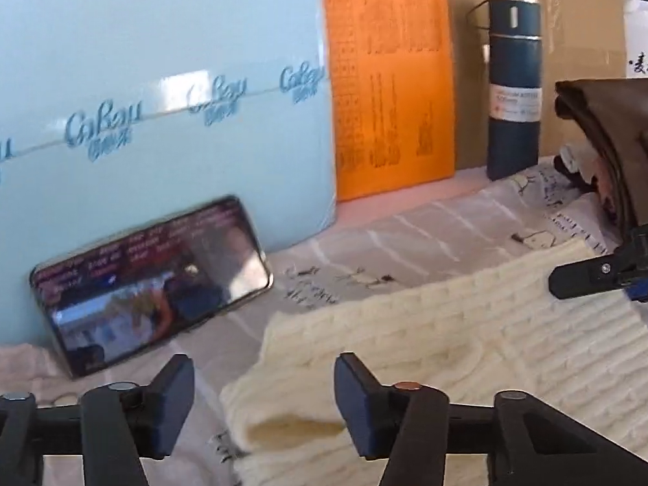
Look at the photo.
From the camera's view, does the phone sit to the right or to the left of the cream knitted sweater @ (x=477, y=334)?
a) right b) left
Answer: b
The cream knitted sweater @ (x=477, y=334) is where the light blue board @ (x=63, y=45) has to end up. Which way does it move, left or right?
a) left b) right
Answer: b
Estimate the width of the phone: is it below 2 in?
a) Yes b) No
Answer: b
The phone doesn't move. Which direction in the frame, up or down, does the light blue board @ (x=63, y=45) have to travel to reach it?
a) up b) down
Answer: b
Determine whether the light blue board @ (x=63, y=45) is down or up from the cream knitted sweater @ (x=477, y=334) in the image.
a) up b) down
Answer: a
